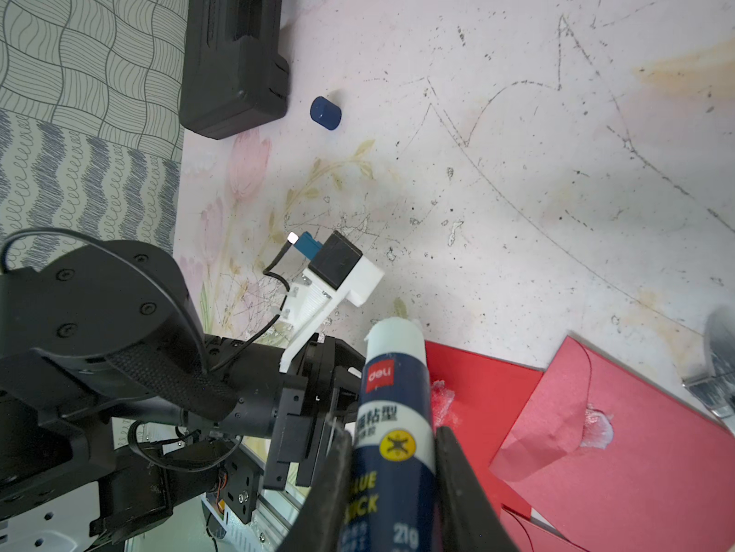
the spot at pixel (53, 520) range from camera:
13.0 inches
the spot at pixel (110, 525) z distance from camera:
14.0 inches
the spot at pixel (108, 485) observed depth:
14.5 inches
